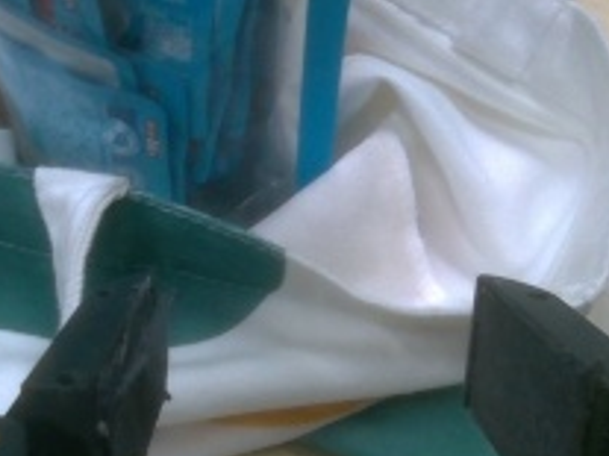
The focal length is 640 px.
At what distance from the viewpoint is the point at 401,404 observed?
0.184 meters

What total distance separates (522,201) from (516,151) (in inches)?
0.73

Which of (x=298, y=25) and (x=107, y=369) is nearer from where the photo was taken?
(x=107, y=369)

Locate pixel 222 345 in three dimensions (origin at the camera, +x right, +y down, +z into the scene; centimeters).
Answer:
(-2.2, 3.1, 16.3)

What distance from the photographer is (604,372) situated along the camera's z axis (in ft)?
0.242

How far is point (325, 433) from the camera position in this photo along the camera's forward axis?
181mm

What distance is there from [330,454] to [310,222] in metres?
0.070

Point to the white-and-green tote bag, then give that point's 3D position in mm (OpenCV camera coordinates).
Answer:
(457, 204), at (48, -7, 209)

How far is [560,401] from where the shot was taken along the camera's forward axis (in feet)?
0.255

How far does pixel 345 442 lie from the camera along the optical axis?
179 mm

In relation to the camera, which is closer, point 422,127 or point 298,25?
point 298,25

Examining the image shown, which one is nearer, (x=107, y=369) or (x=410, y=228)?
(x=107, y=369)

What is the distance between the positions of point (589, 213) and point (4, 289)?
0.169m

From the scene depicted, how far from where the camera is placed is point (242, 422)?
175 millimetres

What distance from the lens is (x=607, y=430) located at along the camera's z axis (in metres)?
0.071

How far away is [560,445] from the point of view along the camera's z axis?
7.7cm

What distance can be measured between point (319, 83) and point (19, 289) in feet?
0.326

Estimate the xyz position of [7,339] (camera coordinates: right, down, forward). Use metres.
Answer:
(-0.079, 0.030, 0.163)
